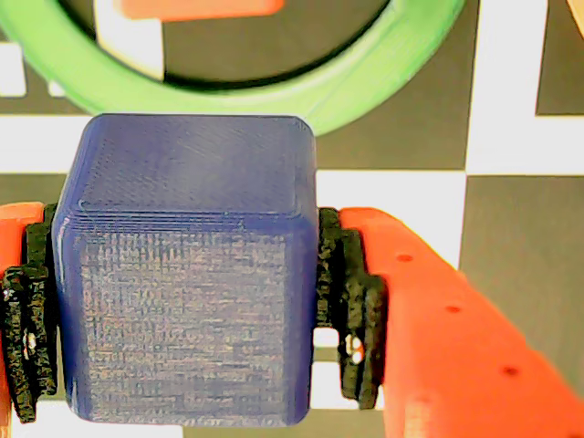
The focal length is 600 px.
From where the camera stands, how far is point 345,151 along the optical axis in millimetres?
125

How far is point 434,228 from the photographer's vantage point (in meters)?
0.13

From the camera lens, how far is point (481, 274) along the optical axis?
0.449 feet

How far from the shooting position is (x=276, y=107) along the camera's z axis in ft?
0.40

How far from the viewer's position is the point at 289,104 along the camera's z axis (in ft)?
0.40

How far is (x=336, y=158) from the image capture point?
12.5 centimetres

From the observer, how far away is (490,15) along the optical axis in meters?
0.11
